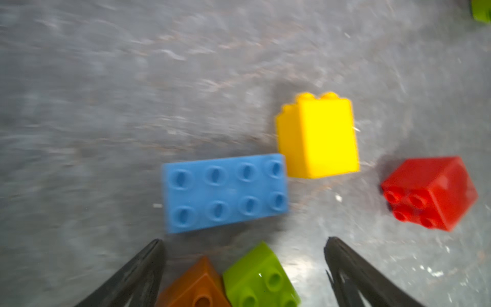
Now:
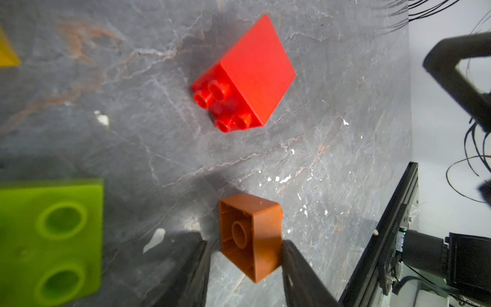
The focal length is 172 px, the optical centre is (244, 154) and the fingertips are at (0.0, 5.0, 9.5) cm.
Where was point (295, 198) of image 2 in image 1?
[445, 297]
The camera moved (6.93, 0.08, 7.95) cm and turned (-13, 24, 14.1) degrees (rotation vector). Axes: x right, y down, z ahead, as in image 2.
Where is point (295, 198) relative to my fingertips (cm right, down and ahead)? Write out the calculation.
In image 1: (445, 297)
Lens distortion: small
Corrected for the turn = (445, 297) rotated by (13, -24, -14.1) degrees = (329, 186)
Shift in x = 329 - 295 = 34 px
Pixels from centre = 329 - 244 = 85 px
Depth = (focal length * move right - pixels from centre * move ahead) / shift = (172 * 6.93 - 85 * 7.95) / 34 = (1191.96 - 675.75) / 34 = 516.21 / 34 = 15.2 cm
Right of the camera ≈ 4.5 cm
Down from the camera ≈ 3.6 cm
Offset = (right, down, depth) - fingertips = (4.5, 3.6, 15.2) - (0.0, 5.0, 9.5) = (4.5, -1.4, 5.7) cm
Between the fingers? no
